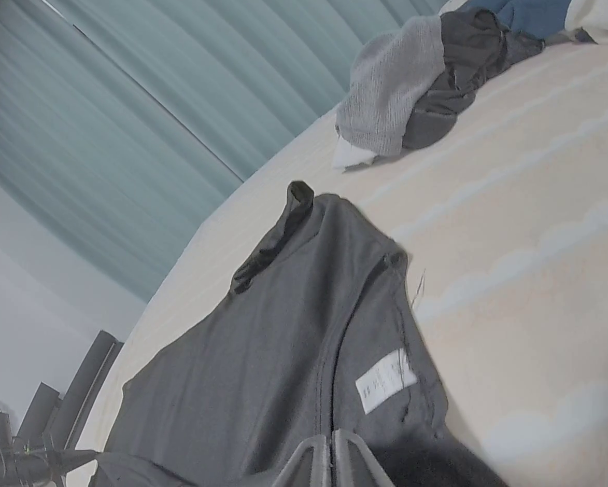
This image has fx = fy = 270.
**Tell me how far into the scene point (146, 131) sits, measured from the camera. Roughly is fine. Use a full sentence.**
Point (146, 131) sits 153 cm from the camera.

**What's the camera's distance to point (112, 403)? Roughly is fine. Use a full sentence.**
The z-distance from the camera to point (112, 403) is 53 cm.

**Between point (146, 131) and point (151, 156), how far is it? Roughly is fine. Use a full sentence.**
Going straight from point (151, 156) to point (146, 131) covers 17 cm.

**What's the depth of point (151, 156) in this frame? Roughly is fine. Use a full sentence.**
The camera sees point (151, 156) at a depth of 163 cm.

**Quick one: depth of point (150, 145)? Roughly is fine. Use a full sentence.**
From the lens, point (150, 145) is about 159 cm away.

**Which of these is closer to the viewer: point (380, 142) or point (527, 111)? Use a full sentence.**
Between point (527, 111) and point (380, 142), the nearer to the camera turns out to be point (527, 111).

